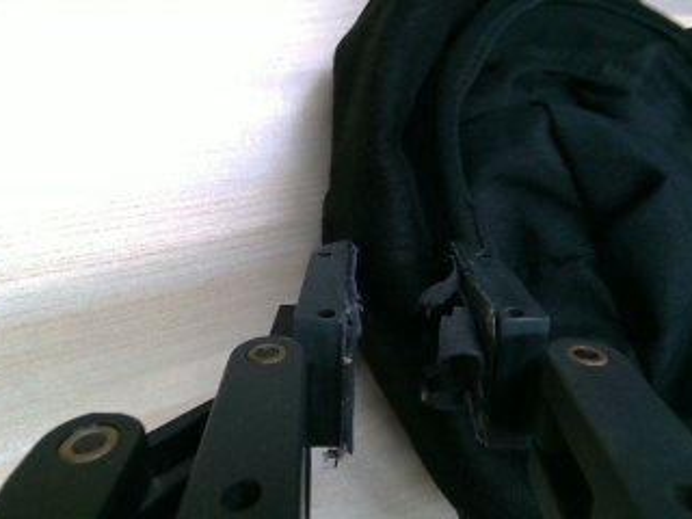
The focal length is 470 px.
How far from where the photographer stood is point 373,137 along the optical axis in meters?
0.11

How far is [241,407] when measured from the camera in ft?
0.20

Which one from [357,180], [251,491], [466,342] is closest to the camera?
[251,491]

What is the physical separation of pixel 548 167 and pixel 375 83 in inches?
2.81

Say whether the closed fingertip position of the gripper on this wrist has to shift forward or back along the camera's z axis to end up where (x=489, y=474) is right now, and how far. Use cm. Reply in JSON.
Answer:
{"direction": "back", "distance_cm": 2.0}

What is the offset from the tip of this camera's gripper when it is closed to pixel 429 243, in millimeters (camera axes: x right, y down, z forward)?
(6, -11, -3)

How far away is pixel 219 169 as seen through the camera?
0.14m

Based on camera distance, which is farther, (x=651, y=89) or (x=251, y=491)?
(x=651, y=89)

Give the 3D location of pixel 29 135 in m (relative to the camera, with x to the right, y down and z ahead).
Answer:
(-0.083, -0.033, 0.125)

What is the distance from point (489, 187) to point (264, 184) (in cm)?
7.0

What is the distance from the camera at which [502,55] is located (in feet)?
0.55

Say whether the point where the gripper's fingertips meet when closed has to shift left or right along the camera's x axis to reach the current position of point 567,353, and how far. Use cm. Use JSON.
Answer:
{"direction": "right", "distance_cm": 2.0}

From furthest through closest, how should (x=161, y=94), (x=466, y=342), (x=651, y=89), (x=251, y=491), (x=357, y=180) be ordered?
(x=651, y=89)
(x=161, y=94)
(x=357, y=180)
(x=466, y=342)
(x=251, y=491)

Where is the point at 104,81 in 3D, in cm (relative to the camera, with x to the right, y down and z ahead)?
(-6.8, -5.1, 13.5)

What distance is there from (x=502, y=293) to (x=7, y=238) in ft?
0.39

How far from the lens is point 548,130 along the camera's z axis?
0.15m

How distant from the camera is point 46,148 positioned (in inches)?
4.95

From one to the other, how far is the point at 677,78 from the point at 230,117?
0.18m

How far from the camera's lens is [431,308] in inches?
3.68

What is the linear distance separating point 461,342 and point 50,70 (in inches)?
5.11

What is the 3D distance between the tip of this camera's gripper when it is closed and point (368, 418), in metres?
0.05

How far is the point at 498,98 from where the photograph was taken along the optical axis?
16.2 centimetres

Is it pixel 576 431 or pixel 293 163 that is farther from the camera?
pixel 293 163

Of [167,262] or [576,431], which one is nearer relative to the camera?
[576,431]

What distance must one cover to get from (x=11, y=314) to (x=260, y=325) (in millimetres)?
61

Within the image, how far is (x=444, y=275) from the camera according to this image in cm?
10.5

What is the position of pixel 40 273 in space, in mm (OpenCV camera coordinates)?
(-77, 4, 120)
